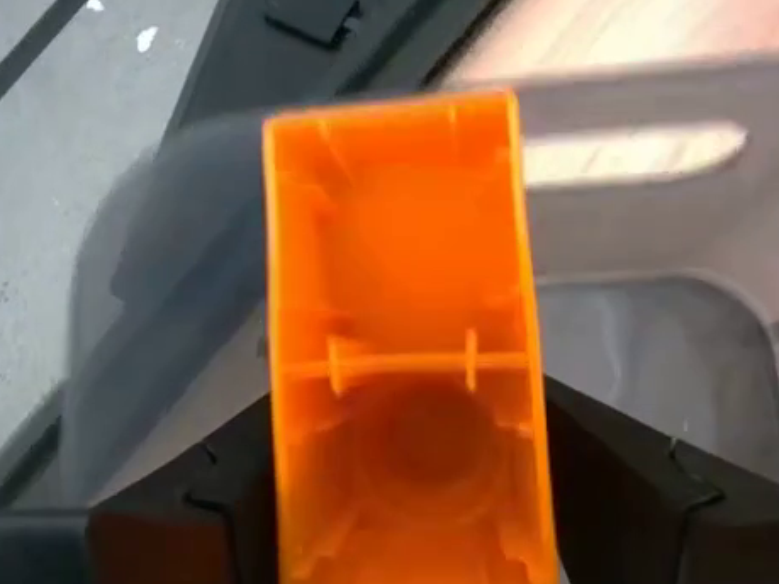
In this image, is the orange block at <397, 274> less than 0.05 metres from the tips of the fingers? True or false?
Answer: True
